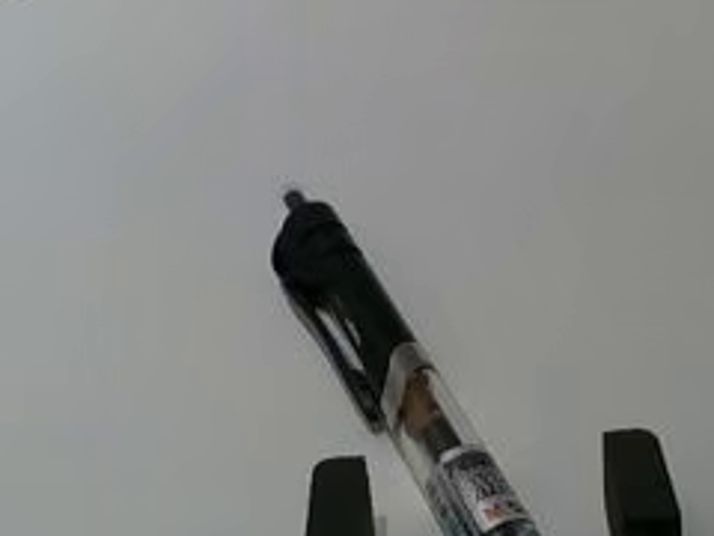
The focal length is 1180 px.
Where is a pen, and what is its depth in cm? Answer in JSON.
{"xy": [328, 278], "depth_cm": 22.4}
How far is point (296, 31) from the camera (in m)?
0.294
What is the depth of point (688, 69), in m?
0.268
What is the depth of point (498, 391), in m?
0.215
